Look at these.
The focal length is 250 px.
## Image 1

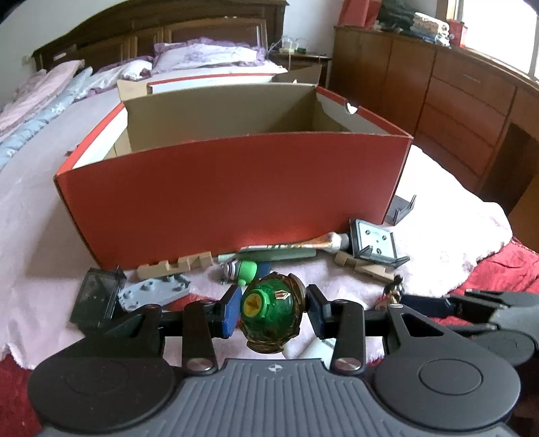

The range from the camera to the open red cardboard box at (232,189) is twenty centimetres.
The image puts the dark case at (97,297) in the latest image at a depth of nineteen centimetres.
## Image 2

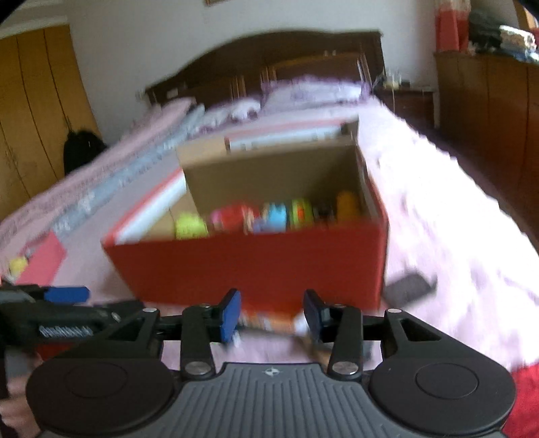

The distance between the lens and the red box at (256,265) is twenty-four centimetres.
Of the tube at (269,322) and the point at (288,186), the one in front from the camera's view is the tube at (269,322).
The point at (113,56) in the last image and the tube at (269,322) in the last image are two hundred ninety-eight centimetres apart.
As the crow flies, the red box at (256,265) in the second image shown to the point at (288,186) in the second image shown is twenty-four centimetres.
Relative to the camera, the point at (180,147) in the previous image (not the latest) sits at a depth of seventeen centimetres.
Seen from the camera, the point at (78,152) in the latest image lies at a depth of two hundred one centimetres.
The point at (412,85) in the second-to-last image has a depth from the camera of one hundred fifteen centimetres.
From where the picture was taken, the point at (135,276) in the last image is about thirty centimetres away.
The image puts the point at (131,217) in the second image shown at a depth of thirty-three centimetres.
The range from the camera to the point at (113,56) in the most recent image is one hundred seventy-four centimetres.
